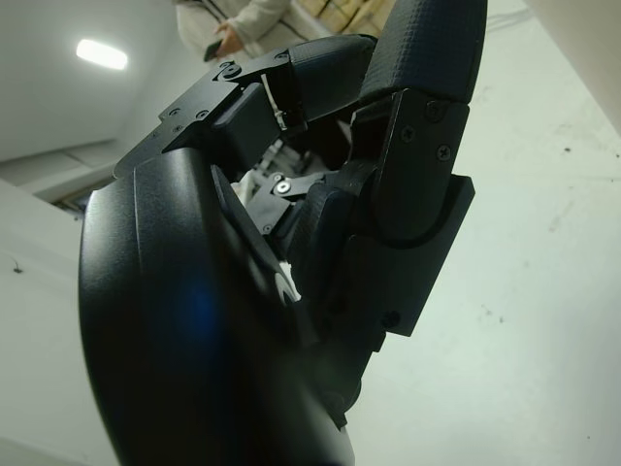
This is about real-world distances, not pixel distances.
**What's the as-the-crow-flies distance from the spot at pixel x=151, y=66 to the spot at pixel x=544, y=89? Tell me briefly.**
Around 371 cm, point to point.

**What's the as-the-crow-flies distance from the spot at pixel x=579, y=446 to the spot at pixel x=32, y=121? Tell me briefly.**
Around 346 cm, point to point.

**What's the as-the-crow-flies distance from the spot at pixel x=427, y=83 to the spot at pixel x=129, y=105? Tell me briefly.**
Around 390 cm, point to point.

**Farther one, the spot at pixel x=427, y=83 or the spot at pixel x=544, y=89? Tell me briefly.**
The spot at pixel x=544, y=89, by depth.

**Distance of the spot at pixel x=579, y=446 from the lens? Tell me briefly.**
Depth: 12 cm.

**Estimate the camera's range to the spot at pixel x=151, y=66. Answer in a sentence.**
Its depth is about 307 cm.

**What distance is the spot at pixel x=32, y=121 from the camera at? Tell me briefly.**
About 239 cm.

